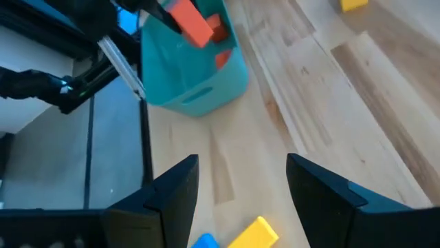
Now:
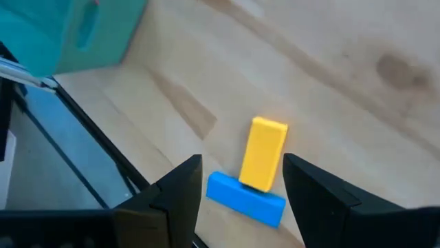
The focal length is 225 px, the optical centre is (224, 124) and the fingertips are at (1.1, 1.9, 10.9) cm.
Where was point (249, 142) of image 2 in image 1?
[247, 229]
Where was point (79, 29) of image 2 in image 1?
[189, 96]
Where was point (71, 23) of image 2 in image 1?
[190, 92]
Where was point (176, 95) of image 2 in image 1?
[217, 162]
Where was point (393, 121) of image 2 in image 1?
out of view
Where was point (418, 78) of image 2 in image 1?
out of view
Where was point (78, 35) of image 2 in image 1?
[188, 98]
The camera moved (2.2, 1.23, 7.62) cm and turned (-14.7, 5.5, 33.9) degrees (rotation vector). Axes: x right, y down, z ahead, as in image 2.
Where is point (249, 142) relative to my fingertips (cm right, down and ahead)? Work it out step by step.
Match in image 1: (247, 229)
Lens distortion: small
With the camera's turn undone = (247, 229) rotated by (14.7, -5.5, -33.9) degrees = (260, 146)
Disparity in x = 260 - 249 = 11 px
Pixels from centre = 260 - 224 = 36 px
Depth = (focal length * move right - pixels from centre * move ahead) / disparity = (225 * 2.2 - 36 * 7.62) / 11 = (495 - 274.32) / 11 = 220.68 / 11 = 20.1 cm
Right of the camera = (x - centre x) * depth / focal length = (249 - 224) * 20.1 / 225 = 2.2 cm
Down from the camera = (y - centre y) * depth / focal length = (142 - 124) * 20.1 / 225 = 1.6 cm
From the fingertips = (right, down, depth) - fingertips = (2.2, 1.6, 20.1) - (1.1, 1.9, 10.9) = (1.1, -0.3, 9.2) cm
Would the fingertips close on that exact spot? no
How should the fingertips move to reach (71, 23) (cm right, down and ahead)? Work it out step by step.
Match in image 1: (190, 92)
Lens distortion: small
With the camera's turn undone = (190, 92) rotated by (14.7, -5.5, -33.9) degrees = (135, 66)
Disparity in x = 135 - 71 = 64 px
Pixels from centre = 135 - 224 = -89 px
Depth = (focal length * move right - pixels from centre * move ahead) / disparity = (225 * 2.2 - (-89) * 7.62) / 64 = (495 - (-678.18)) / 64 = 1173.18 / 64 = 18.3 cm
Right of the camera: about -12.7 cm
Down from the camera: about -8.4 cm
From the fingertips = (right, down, depth) - fingertips = (-12.7, -8.4, 18.3) - (1.1, 1.9, 10.9) = (-13.8, -10.3, 7.4) cm
Would the fingertips close on that exact spot? no
